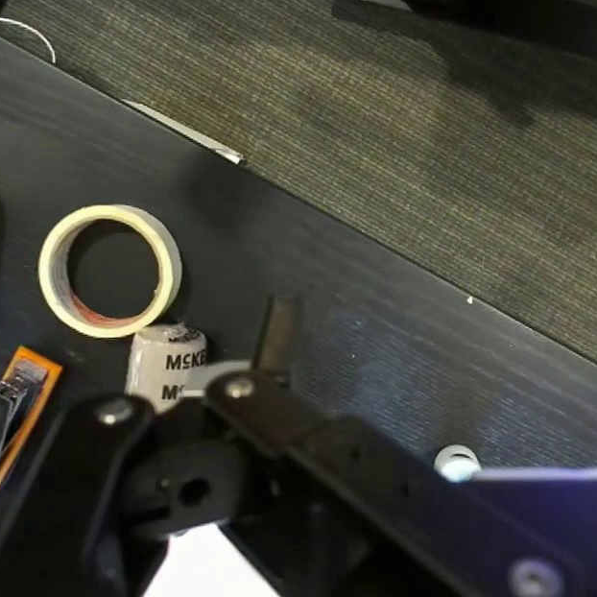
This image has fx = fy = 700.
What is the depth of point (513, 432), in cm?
52.4
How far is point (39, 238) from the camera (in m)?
0.516
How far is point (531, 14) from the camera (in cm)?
111.7
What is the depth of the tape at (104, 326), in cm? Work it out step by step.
True span ≈ 9.9 cm
Edge pixels: (38, 271), (181, 271)
Span in the image = 181 - 38 = 143 px
Depth = focal length × true span / span in the image = 700 × 9.9 / 143 = 48.5 cm
